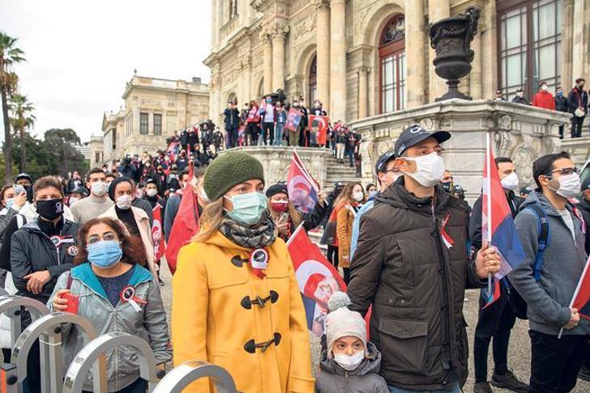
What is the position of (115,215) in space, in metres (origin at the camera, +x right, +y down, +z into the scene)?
(-1.85, 0.20, 4.69)

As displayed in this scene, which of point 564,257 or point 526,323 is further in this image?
point 526,323

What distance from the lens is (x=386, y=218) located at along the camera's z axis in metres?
2.44

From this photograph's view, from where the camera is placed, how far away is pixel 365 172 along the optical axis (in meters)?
10.5

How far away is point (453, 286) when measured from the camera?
8.03 feet

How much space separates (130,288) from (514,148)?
7.93m

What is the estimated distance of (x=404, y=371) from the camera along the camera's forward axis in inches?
92.8

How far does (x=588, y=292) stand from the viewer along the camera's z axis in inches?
123

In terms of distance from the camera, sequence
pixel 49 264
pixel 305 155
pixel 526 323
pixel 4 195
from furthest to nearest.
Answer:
pixel 305 155
pixel 4 195
pixel 526 323
pixel 49 264

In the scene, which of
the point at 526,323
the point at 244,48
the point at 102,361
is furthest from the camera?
the point at 244,48

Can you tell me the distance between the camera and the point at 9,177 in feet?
92.0

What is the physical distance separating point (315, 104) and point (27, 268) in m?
16.4

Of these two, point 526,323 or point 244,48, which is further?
point 244,48

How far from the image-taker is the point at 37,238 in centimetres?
374

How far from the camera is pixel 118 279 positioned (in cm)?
296

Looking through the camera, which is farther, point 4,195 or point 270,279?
point 4,195

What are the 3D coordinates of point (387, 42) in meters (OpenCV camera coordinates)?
(4.70, -7.79, 22.92)

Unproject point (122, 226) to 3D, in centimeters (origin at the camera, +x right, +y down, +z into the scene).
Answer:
(-120, 21, 318)

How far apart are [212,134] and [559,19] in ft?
51.7

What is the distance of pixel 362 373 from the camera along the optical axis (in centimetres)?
238

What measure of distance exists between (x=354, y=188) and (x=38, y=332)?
16.7 ft

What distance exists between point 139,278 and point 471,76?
1782cm

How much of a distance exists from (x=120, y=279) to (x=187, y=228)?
2.04 m
